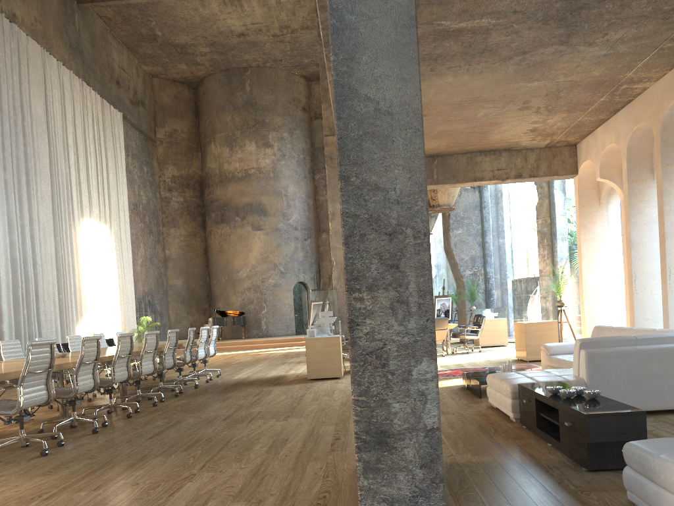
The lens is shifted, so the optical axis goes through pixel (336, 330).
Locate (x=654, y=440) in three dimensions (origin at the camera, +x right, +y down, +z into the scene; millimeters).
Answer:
(1576, 541, 2871)

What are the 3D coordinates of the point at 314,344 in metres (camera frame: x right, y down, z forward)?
(-0.38, 0.23, 9.78)

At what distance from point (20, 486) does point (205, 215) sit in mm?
23080

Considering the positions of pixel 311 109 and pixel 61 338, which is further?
pixel 311 109

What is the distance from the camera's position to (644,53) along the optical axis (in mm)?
6625

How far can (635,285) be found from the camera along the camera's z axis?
28.1ft

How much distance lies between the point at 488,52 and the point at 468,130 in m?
2.82

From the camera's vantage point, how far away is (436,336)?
1281 centimetres

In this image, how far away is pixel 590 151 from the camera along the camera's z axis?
981 centimetres

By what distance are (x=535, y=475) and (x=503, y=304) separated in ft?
82.7

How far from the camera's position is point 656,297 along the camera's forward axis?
8564 mm

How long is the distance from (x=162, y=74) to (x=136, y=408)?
812 inches

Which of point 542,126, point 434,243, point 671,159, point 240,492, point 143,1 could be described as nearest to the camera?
point 240,492

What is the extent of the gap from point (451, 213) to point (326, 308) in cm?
3713

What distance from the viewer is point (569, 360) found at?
7019 mm

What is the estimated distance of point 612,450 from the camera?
358 cm

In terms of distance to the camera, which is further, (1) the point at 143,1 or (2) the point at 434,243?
(2) the point at 434,243

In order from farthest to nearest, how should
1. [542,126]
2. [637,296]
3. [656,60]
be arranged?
1. [542,126]
2. [637,296]
3. [656,60]

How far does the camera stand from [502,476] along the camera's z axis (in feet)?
11.9

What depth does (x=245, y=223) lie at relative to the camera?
24159mm

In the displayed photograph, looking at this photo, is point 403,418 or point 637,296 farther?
point 637,296

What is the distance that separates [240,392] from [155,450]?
3786 millimetres

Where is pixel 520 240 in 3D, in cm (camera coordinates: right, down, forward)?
(1025, -509, 3235)
